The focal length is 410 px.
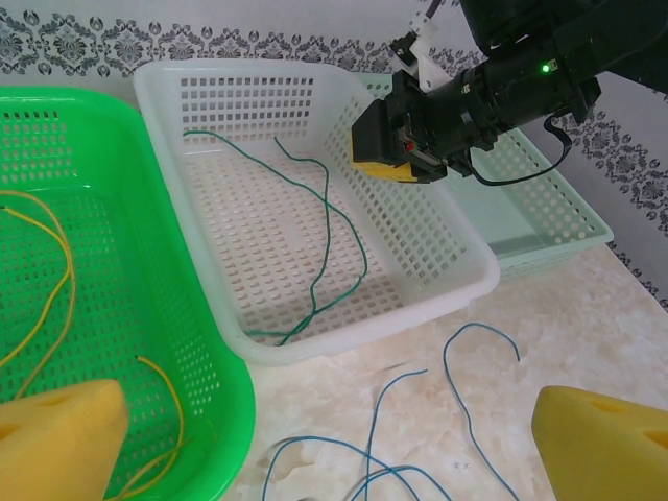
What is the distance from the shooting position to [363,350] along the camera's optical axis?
1.341ft

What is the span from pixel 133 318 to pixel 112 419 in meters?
0.294

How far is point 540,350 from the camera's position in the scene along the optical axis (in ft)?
1.555

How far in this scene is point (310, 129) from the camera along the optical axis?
55.6cm

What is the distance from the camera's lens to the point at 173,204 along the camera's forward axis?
31.9 cm

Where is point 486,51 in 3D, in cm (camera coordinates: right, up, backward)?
(11.7, 14.9, -29.9)

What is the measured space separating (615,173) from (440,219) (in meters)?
0.464

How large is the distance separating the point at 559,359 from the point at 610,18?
375 millimetres

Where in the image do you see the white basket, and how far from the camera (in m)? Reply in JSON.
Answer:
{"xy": [418, 313], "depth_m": 0.318}

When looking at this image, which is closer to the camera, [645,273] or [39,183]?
[39,183]

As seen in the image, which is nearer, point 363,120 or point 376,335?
point 376,335

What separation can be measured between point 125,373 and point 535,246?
0.535m

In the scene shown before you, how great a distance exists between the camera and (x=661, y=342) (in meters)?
0.539

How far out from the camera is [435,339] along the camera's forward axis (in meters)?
0.442

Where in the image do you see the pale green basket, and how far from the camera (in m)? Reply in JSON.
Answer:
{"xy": [543, 224], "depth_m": 0.590}

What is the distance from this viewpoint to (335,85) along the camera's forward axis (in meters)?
0.520

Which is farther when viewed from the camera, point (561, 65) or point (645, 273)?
point (645, 273)

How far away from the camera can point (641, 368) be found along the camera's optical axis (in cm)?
50.1

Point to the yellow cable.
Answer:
[68,273]

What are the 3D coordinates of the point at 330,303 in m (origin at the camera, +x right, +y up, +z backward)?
(0.003, -0.051, -0.423)
